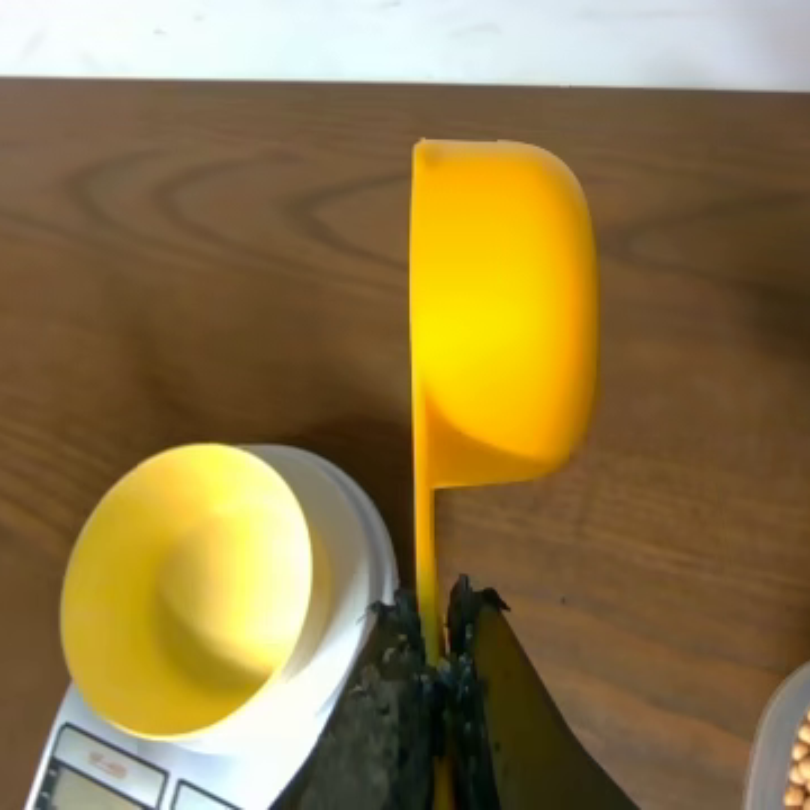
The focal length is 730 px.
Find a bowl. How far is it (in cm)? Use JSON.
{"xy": [192, 588], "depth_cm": 34.4}
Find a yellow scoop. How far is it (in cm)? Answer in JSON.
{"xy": [507, 316], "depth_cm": 10.7}
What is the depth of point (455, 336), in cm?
10.7
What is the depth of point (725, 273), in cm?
37.1
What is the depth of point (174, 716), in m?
0.295
